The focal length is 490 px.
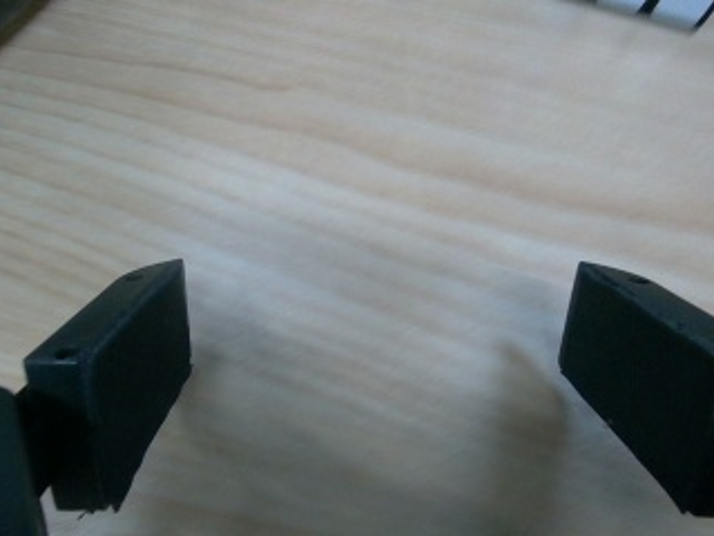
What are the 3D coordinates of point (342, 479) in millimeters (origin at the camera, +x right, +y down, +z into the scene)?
(-3, 41, 94)

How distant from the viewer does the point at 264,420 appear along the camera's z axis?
98 mm

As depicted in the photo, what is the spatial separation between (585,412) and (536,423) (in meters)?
0.01

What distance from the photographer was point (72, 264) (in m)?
0.11

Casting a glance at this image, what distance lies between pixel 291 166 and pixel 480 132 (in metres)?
0.06

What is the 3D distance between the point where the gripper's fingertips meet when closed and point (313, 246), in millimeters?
18

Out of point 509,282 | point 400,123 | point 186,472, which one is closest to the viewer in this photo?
point 186,472

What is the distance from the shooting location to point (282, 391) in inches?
3.97

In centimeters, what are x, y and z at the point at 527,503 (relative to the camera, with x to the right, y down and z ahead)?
(3.2, 4.5, 9.4)

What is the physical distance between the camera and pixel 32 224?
11.6 centimetres

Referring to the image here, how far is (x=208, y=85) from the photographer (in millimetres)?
144

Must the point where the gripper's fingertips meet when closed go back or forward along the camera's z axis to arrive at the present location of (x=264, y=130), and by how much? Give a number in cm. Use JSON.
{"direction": "forward", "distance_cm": 2.3}

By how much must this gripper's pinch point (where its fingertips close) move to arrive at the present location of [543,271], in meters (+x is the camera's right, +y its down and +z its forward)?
(0.043, -0.006, 0.007)

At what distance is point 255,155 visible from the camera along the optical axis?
5.18 inches

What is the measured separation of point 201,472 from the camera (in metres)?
0.09

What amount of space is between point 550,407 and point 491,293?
0.03 meters

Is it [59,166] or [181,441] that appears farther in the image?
[59,166]

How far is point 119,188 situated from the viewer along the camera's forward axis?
12.3cm

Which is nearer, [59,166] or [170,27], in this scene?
[59,166]

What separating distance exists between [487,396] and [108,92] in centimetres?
13.4

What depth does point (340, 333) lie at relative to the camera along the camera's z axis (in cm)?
10.8

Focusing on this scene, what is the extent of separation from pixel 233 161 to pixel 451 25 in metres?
0.09

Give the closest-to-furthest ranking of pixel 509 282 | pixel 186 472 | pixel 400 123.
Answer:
pixel 186 472 → pixel 509 282 → pixel 400 123

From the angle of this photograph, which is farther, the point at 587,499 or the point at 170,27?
the point at 170,27

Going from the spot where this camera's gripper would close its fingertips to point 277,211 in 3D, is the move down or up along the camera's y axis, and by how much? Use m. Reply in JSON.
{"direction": "up", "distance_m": 0.021}

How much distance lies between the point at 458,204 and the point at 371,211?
0.02m

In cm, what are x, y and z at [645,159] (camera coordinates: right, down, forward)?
(8.1, -3.0, 14.1)
